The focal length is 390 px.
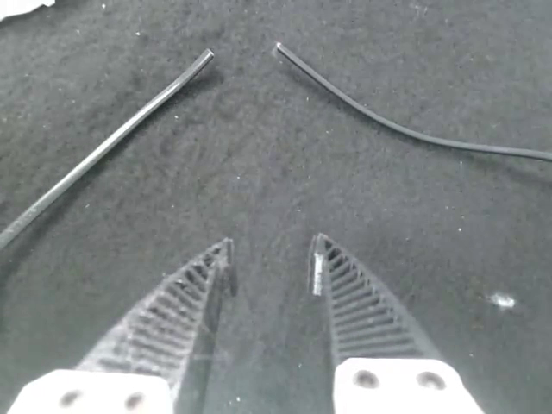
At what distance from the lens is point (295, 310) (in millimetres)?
158

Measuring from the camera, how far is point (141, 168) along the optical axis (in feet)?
0.56

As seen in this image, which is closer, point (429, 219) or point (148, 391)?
point (148, 391)

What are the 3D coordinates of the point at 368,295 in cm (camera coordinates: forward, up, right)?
(10.2, -2.5, 2.5)

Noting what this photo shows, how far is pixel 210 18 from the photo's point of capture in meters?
0.19

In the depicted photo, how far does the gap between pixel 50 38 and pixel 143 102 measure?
5.6 cm

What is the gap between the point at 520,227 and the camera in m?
0.17

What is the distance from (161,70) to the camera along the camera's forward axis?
18.1 centimetres

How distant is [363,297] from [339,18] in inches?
5.53

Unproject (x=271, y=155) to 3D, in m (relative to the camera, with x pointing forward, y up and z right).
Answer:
(0.172, 0.020, 0.000)

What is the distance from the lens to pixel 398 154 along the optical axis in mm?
171

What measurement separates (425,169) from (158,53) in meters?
0.13

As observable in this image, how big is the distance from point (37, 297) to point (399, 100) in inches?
6.93

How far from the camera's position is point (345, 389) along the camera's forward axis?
2.93 inches

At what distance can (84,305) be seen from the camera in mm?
160

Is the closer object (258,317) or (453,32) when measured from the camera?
(258,317)

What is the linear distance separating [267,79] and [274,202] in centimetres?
5.8

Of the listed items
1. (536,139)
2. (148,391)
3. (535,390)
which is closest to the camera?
(148,391)

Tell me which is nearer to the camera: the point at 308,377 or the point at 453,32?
the point at 308,377

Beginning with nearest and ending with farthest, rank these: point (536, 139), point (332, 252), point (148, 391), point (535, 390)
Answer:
1. point (148, 391)
2. point (332, 252)
3. point (535, 390)
4. point (536, 139)

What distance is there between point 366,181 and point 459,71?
0.07 m

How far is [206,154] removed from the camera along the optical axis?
17.2 centimetres

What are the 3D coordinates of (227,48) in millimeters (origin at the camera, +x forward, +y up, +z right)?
(183, 71, -20)
